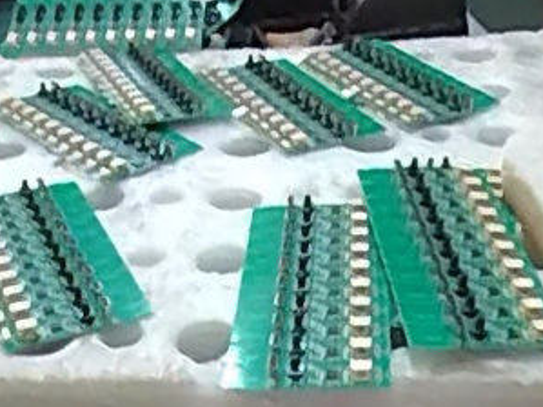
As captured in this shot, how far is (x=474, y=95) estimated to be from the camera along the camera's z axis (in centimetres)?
60.3

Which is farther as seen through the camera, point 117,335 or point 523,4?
point 523,4

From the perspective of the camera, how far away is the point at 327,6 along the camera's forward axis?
0.787m

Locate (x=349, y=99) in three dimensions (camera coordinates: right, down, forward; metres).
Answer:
(0.047, -0.063, 0.624)

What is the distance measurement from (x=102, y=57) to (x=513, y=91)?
273mm

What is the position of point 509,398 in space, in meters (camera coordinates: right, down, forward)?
(0.090, 0.074, 0.390)

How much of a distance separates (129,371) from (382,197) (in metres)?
0.148

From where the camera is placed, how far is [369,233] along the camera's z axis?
46.2 cm

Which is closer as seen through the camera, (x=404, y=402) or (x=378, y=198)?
(x=404, y=402)

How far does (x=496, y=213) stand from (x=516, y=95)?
177 mm

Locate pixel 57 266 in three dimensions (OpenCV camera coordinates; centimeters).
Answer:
(-9.6, 2.8, 46.3)

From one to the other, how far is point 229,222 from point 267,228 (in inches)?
0.99

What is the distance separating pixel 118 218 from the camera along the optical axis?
1.684 feet

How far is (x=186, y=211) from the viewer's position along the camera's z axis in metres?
0.514

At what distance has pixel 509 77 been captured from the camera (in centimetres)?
64.2

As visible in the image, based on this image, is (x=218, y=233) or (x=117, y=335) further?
(x=218, y=233)

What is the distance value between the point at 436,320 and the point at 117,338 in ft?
0.425

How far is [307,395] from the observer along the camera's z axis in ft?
1.271

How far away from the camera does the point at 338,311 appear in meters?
0.423

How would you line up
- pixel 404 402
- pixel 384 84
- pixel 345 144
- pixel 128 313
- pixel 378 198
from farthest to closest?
pixel 384 84 > pixel 345 144 > pixel 378 198 > pixel 128 313 > pixel 404 402

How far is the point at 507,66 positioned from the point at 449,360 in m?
0.312

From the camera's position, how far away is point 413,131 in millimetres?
577

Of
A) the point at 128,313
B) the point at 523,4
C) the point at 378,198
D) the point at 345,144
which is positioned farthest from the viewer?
the point at 523,4
